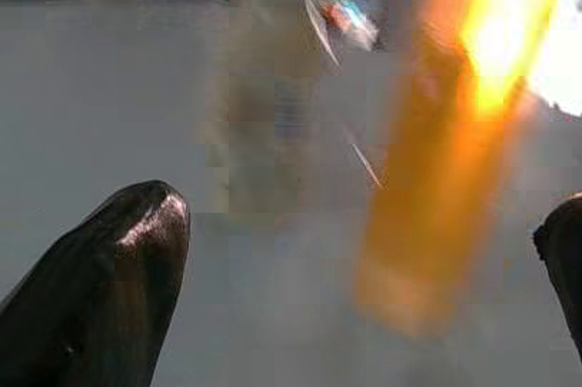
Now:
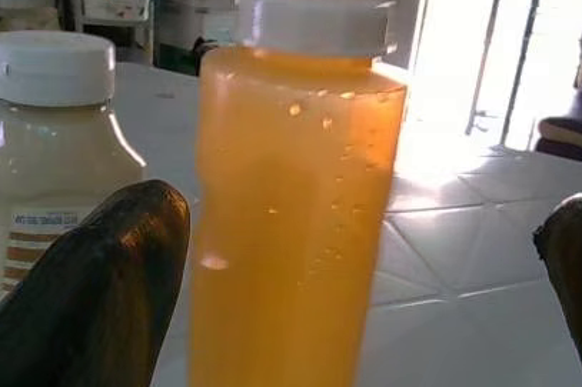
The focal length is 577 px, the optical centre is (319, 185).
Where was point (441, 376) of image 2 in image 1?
hidden
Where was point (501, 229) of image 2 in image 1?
out of view
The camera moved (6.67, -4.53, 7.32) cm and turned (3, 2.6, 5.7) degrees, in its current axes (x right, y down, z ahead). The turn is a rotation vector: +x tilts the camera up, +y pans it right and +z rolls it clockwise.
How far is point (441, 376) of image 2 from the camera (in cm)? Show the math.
In image 1: hidden, so can't triangulate
Depth: about 26.6 cm
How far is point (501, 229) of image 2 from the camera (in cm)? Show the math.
In image 1: out of view, so can't triangulate
Depth: about 43.5 cm
